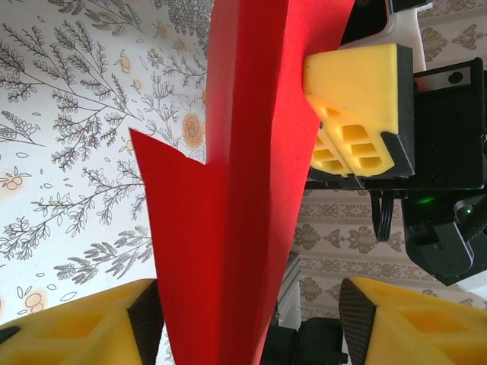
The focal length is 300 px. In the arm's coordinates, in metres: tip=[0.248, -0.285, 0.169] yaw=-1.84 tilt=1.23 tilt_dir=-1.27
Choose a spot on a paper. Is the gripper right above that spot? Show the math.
Paper: pixel (229, 214)
Going straight down, the gripper lands: left of the picture
Gap right in the picture ≈ -0.015 m (measured parallel to the ground, though from here the point appears right of the landing spot)
Gap up in the picture ≈ 0.025 m
Picture right, in the arm's axes = (cos(yaw), sin(yaw)) = (cos(-1.84), sin(-1.84)) = (-0.266, -0.964)
Picture up, in the arm's axes = (-sin(yaw), cos(yaw)) = (0.964, -0.266)
Move = gap right × picture right + gap up × picture up = -0.015 × (-0.266, -0.964) + 0.025 × (0.964, -0.266) = (0.028, 0.008) m
New position = tip + move = (0.248, -0.285) + (0.028, 0.008) = (0.276, -0.277) m
Distance to move = √(0.028² + 0.008²) = 0.029 m
Lined up (within 0.02 m)? 0.029 ≥ 0.02, so no
